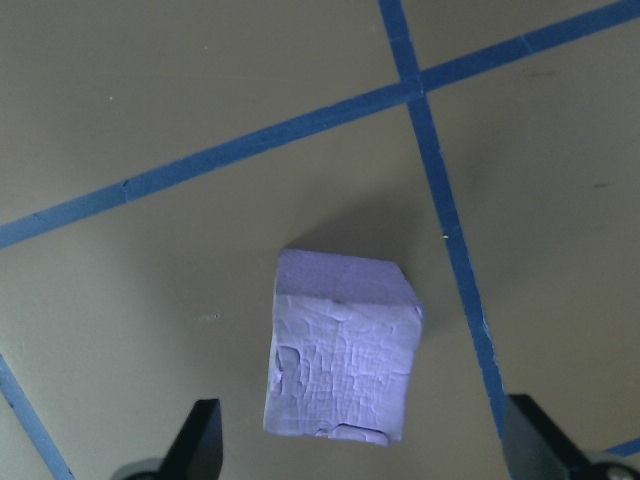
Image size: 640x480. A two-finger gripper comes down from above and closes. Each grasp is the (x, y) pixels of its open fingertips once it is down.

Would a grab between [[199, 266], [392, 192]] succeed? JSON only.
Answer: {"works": false, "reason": "slips"}

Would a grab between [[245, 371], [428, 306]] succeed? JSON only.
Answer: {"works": true}

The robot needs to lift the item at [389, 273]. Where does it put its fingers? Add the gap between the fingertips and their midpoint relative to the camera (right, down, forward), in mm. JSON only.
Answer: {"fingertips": [[246, 328], [420, 347]], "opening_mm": 79, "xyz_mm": [4, 46, 208]}

